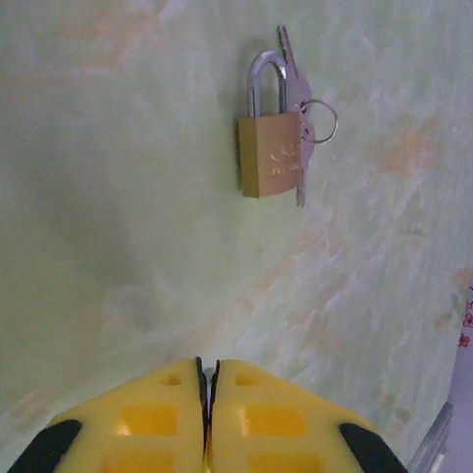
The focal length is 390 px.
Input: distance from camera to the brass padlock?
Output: 0.118 m
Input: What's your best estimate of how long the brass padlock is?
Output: 0.042 m
